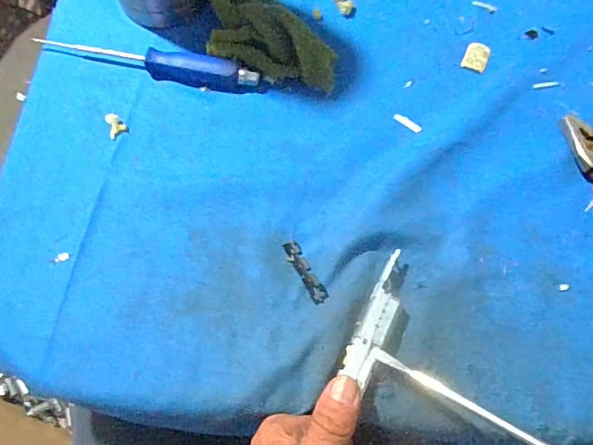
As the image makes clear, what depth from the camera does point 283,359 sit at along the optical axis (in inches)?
11.73

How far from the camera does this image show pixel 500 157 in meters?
0.36

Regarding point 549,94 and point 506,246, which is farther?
point 549,94

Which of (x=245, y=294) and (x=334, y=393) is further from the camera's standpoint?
(x=245, y=294)

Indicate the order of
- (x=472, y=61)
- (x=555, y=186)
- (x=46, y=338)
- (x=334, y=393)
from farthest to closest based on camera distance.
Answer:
(x=472, y=61), (x=555, y=186), (x=46, y=338), (x=334, y=393)

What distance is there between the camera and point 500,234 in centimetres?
33.9

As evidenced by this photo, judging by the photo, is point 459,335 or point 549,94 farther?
point 549,94

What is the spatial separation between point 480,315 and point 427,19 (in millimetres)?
249

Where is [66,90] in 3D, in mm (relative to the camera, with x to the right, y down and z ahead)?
(-185, -106, 379)

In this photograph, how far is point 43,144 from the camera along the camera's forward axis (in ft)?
1.19

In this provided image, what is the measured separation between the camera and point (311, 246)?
0.33m

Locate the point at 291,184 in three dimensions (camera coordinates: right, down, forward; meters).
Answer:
(-0.004, -0.028, 0.351)

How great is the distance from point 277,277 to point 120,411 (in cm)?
13.1

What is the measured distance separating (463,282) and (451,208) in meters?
0.05

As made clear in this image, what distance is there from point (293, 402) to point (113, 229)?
0.17 m

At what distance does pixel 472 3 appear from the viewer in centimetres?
41.4

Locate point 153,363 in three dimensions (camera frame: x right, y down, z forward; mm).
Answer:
(-92, 91, 306)

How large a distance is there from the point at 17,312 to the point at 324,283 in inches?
8.16

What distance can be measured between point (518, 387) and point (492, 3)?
1.013 ft

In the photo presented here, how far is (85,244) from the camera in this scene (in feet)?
1.09

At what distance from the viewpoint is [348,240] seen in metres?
0.33

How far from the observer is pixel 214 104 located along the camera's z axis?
1.243 feet

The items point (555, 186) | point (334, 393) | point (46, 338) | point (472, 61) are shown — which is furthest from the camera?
point (472, 61)
